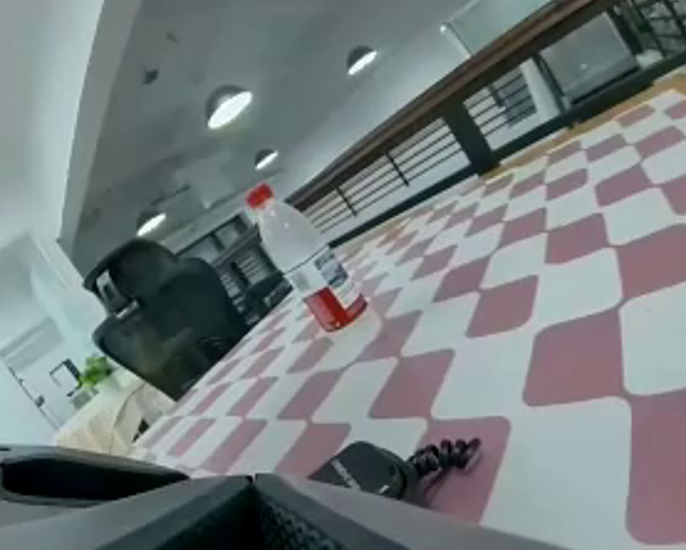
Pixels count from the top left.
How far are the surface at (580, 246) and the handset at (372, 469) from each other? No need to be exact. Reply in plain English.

That's roughly 0.3 metres.

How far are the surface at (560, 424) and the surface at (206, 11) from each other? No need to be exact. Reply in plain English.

About 4.3 metres.

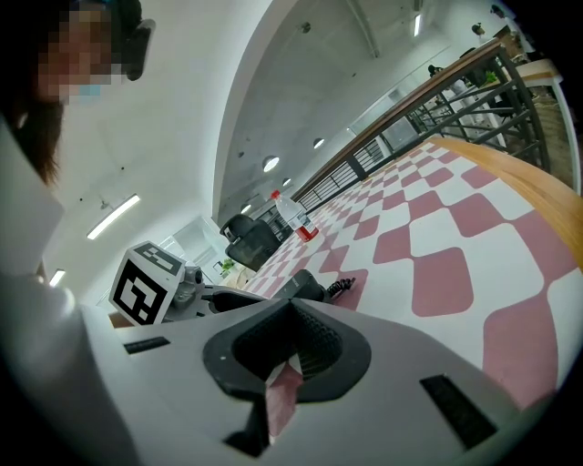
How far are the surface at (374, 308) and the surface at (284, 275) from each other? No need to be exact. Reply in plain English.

That's roughly 0.3 metres.

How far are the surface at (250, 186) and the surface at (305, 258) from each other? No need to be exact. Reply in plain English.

About 5.4 metres.

